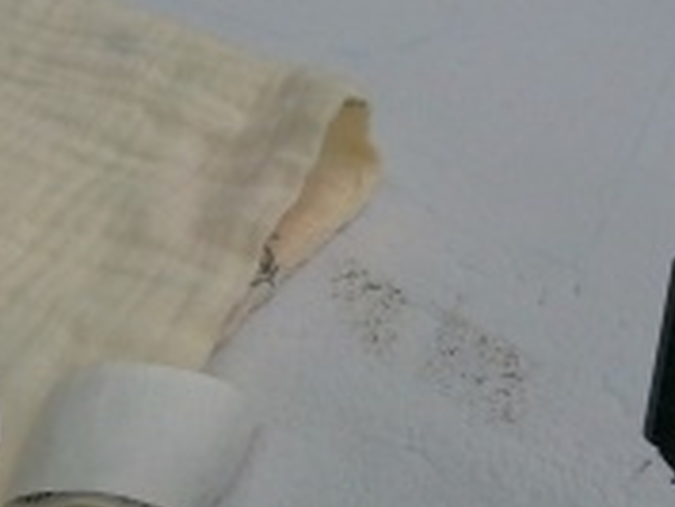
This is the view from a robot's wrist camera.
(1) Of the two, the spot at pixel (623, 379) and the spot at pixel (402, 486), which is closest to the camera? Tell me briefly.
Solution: The spot at pixel (402, 486) sits closer.
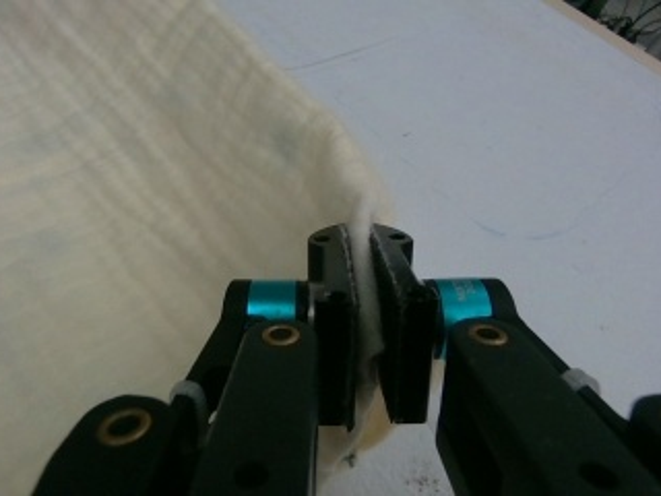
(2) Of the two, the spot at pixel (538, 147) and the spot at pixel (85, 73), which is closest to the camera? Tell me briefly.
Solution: The spot at pixel (85, 73) sits closer.
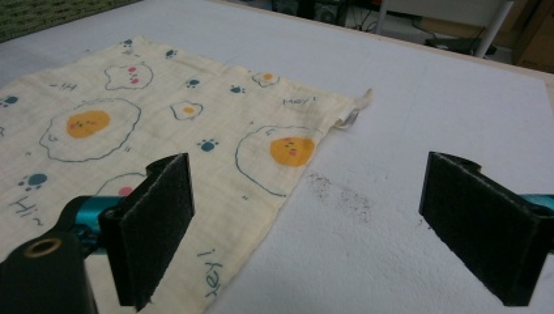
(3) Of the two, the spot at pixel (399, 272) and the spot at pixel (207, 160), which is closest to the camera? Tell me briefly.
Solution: The spot at pixel (399, 272) sits closer.
